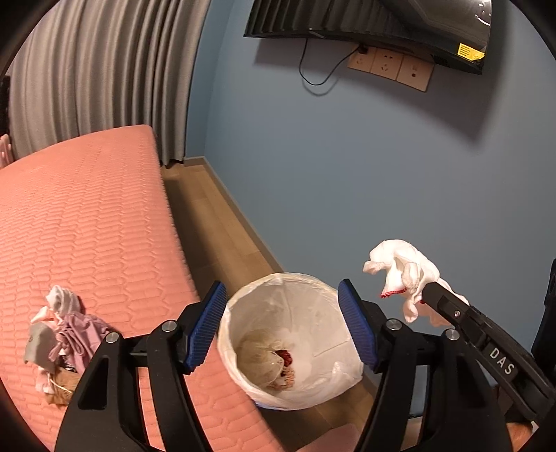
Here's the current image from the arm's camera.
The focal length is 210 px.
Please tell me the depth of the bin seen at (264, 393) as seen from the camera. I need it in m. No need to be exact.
The camera is 0.21 m from the bin seen at (264, 393).
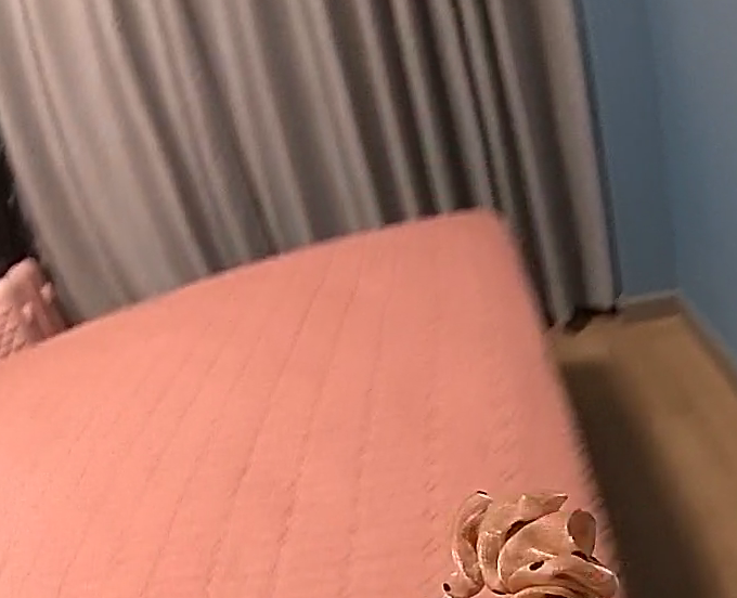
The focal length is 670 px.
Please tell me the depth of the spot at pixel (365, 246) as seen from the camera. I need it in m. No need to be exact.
The camera is 1.26 m from the spot at pixel (365, 246).
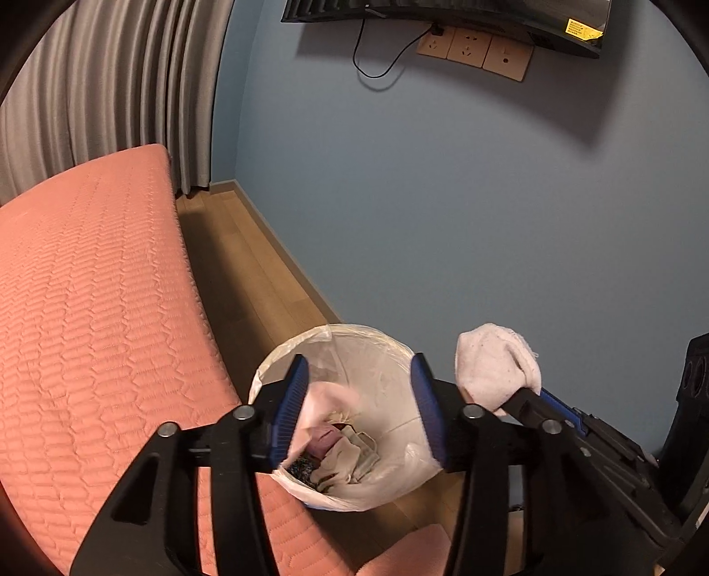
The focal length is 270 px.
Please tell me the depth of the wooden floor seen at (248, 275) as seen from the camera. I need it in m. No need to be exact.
The camera is 1.09 m from the wooden floor seen at (248, 275).
